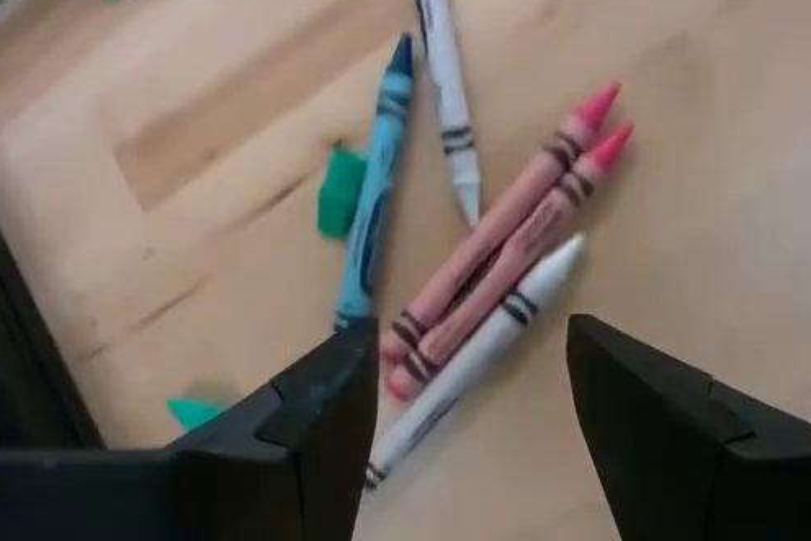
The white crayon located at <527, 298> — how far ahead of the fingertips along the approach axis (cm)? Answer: 2.8 cm
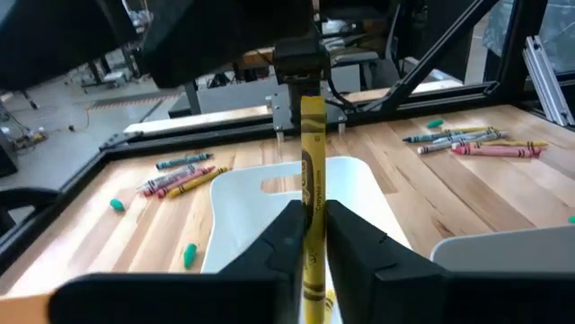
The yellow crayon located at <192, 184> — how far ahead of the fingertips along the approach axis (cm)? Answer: 28.0 cm
